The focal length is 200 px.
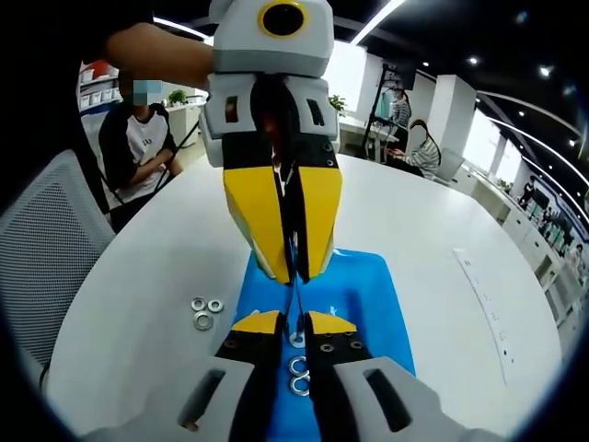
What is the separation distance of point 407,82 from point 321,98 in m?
1.778

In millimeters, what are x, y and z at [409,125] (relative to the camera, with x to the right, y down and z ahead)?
(1250, -1101, 1686)

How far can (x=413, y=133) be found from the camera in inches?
63.40

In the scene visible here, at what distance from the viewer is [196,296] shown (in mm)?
163

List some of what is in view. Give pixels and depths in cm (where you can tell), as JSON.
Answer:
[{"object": "thin tweezers", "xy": [300, 320]}, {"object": "blue container", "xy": [360, 294], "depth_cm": 18.4}]

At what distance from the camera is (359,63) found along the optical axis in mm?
2851

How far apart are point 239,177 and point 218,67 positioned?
0.284 feet

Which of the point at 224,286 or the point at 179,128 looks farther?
the point at 179,128

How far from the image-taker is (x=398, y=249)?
270 mm

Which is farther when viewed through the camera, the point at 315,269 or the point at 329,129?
the point at 329,129

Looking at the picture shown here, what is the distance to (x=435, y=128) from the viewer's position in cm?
280.6

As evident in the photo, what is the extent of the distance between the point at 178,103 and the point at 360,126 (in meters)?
3.101

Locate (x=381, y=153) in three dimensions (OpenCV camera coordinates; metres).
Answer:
(0.984, -0.828, 1.986)

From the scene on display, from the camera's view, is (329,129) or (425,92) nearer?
(329,129)

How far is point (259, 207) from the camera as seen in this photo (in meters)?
0.072

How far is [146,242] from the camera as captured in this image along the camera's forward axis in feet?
0.653

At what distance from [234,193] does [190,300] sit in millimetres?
145

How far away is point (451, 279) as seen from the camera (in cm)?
22.9
